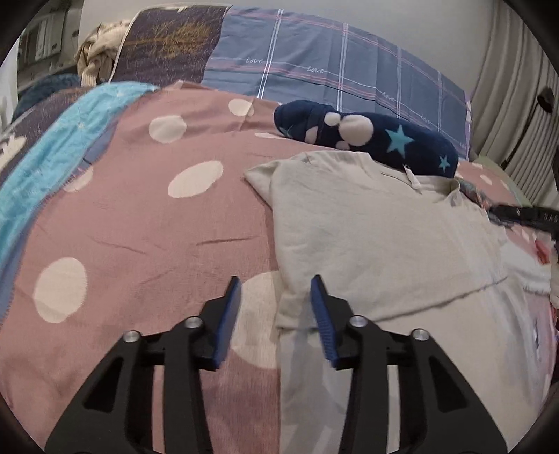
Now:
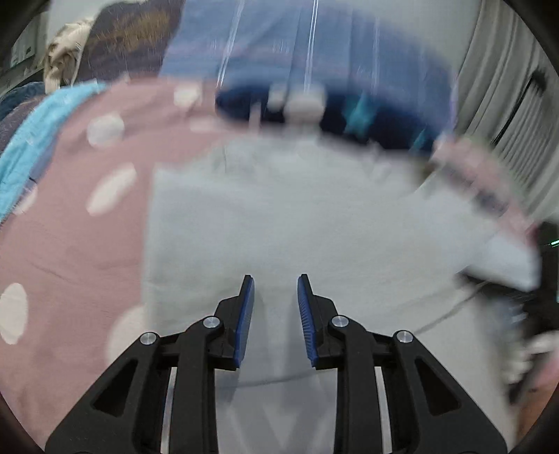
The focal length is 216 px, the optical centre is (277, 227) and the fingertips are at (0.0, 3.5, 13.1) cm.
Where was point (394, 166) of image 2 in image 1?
[427, 179]
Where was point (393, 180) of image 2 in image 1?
[427, 189]
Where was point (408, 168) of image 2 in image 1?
[438, 181]
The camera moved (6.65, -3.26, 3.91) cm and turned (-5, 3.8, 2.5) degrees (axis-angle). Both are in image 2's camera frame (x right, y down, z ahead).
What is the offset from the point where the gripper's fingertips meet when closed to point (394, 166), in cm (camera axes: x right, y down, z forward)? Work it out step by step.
Same point in image 1: (427, 179)
Lens distortion: too large to triangulate
Depth ≈ 26.1 cm
Right of the camera ≈ 16.4 cm
Down from the camera ≈ -8.5 cm
Offset = (right, down, depth) - fingertips = (16.4, -8.5, 26.1) - (0.0, 3.5, 13.1) = (16.4, -12.0, 13.0) cm
Would closing now pinch that exact spot? no
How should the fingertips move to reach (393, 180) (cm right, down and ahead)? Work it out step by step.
Same point in image 1: (427, 189)
Lens distortion: too large to triangulate
Depth ≈ 25.1 cm
Right of the camera ≈ 15.3 cm
Down from the camera ≈ -6.2 cm
Offset = (right, down, depth) - fingertips = (15.3, -6.2, 25.1) - (0.0, 3.5, 13.1) = (15.3, -9.7, 12.0) cm
Would closing now pinch that exact spot? no
